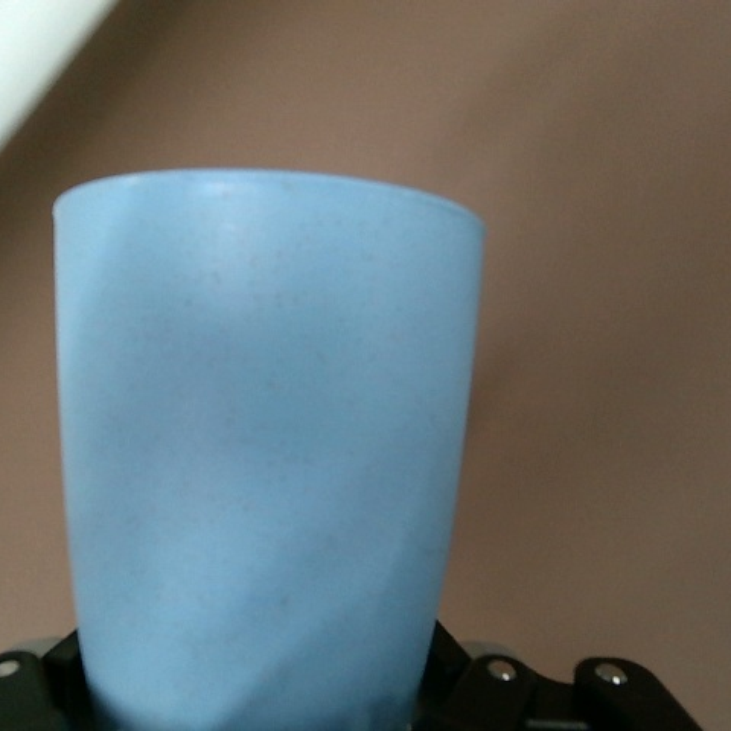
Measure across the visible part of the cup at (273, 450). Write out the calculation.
Real size: about 6.8 cm
Edge pixels: (61, 450), (462, 450)
Size in pixels = 462 - 61 = 401 px
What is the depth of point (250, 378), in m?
0.08
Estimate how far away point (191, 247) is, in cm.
8.1
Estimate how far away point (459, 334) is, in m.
0.10
